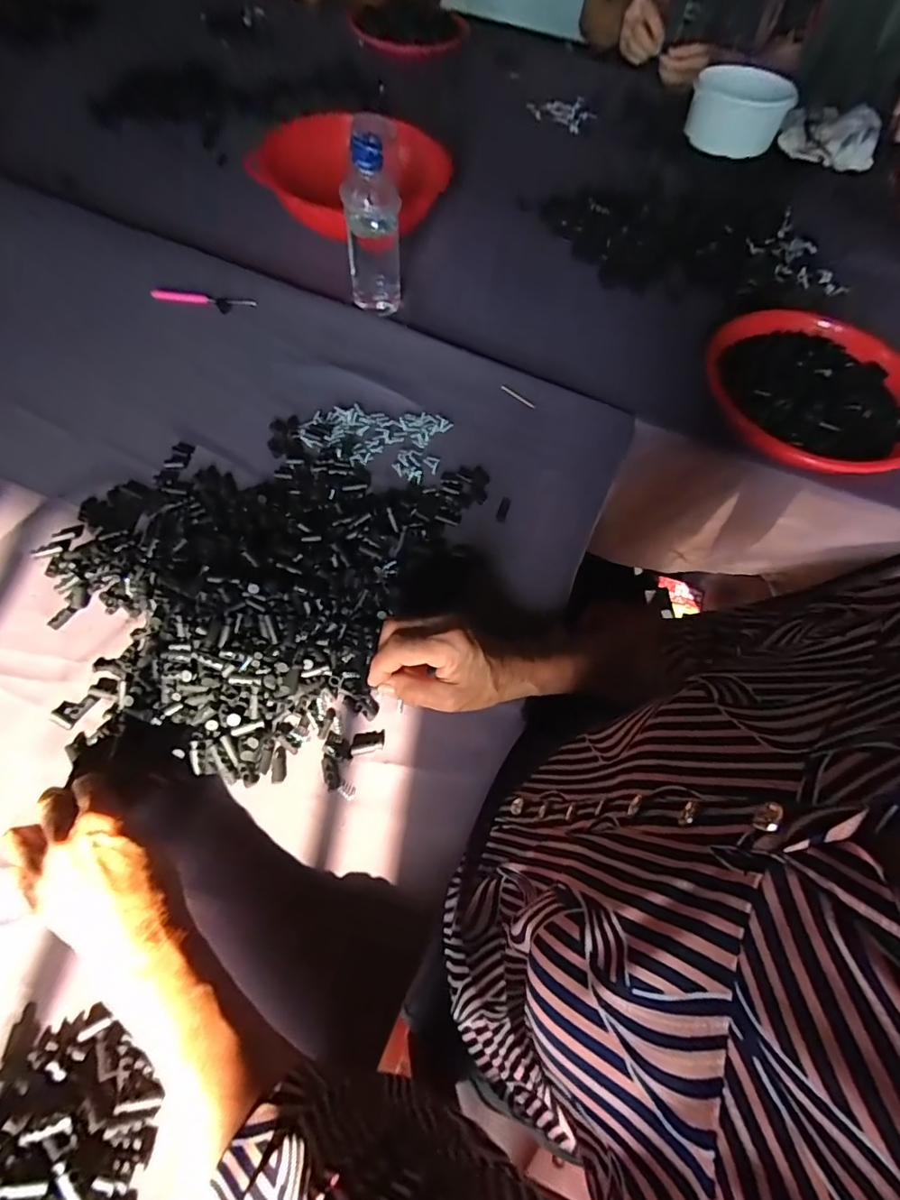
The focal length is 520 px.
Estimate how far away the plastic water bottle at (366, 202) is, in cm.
58.3
